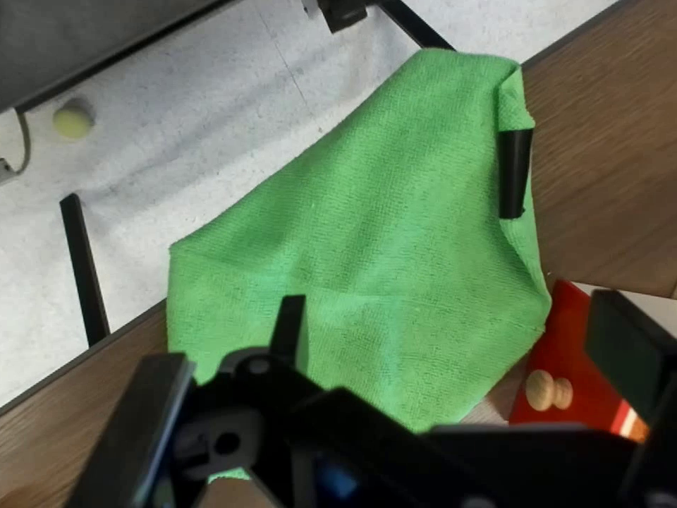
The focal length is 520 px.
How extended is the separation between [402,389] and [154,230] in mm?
805

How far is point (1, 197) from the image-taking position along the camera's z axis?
37.00 inches

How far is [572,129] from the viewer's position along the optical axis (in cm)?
26.6

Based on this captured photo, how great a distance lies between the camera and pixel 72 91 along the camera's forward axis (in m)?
0.90

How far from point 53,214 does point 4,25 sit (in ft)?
2.70

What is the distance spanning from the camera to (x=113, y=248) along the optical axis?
1.00 m

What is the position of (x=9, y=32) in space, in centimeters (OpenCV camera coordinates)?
(-14.0, -9.5, 23.0)

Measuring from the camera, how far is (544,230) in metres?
0.28

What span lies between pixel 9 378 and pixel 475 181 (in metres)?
1.11

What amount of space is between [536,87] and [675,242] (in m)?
0.13

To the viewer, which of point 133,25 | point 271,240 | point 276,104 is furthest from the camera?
point 276,104

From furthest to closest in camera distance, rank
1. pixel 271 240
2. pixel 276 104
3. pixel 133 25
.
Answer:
1. pixel 276 104
2. pixel 271 240
3. pixel 133 25

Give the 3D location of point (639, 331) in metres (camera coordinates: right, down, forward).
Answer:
(0.074, 0.019, 0.124)

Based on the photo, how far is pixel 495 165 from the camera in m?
0.27

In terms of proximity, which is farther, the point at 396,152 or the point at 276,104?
the point at 276,104

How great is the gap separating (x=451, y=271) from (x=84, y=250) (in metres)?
0.77

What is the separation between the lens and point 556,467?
0.08 metres

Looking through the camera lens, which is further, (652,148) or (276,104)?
(276,104)

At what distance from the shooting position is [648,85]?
263mm

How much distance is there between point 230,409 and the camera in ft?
0.34

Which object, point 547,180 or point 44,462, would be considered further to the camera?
point 44,462

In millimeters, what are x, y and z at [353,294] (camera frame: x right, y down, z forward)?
(9, 23, 292)

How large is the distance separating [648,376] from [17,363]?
3.893 feet
